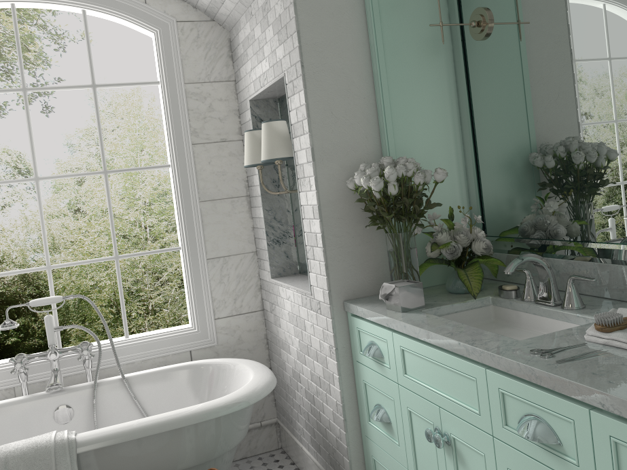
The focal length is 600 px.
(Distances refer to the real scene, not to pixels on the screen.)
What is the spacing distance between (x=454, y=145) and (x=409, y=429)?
4.47 ft

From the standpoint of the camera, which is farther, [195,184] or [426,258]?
[195,184]

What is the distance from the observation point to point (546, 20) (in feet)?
7.72

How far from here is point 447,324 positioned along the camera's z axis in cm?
218

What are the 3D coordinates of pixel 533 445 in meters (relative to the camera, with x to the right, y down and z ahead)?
(0.61, 0.58, 1.69)

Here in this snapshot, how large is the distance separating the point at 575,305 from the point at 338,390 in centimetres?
117

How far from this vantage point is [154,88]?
858 centimetres

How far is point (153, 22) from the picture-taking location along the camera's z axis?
364 centimetres

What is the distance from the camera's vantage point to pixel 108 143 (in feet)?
27.5

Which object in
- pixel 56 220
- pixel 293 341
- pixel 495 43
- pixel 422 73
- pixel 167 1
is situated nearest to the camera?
pixel 495 43

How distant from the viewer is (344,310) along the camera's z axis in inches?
112

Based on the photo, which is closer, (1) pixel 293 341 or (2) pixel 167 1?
(1) pixel 293 341

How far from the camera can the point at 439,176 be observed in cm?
252

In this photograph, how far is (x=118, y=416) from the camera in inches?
132

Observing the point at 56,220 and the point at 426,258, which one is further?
the point at 56,220

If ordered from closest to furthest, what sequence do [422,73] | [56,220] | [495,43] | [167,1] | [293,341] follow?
1. [495,43]
2. [422,73]
3. [293,341]
4. [167,1]
5. [56,220]

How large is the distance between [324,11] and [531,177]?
1.20 m

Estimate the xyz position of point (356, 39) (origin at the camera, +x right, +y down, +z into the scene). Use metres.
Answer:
(0.21, -0.93, 2.81)

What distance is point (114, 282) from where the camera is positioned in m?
8.49

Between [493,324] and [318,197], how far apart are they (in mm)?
939

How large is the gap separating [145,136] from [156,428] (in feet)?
21.5

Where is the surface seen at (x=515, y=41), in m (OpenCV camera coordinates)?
(0.86, -0.82, 2.53)

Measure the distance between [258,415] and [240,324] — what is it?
2.01ft
